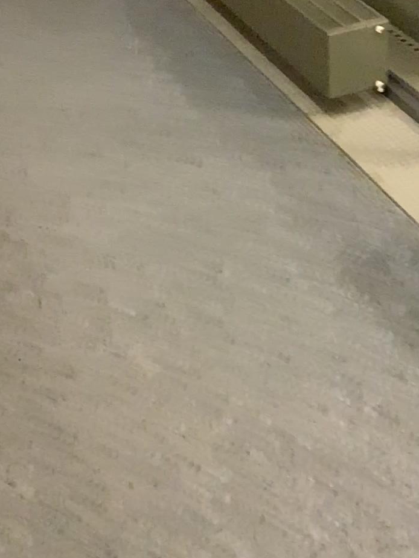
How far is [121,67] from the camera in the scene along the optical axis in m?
3.12

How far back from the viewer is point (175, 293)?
2.20 metres

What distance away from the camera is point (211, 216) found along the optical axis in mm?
2423

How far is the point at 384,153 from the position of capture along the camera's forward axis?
2605 mm

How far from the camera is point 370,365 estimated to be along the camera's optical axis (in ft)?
6.48

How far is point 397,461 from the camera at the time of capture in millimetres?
1777

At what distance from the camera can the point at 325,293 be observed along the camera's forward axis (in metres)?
2.16

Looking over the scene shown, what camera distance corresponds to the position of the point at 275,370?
199 cm

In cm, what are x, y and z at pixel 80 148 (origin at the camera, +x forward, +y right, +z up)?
(272, -36, 37)

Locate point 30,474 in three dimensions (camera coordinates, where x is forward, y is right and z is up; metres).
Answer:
(1.82, -0.32, -0.35)

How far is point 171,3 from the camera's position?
354 centimetres

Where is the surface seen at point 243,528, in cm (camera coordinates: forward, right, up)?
(169, 6, -42)
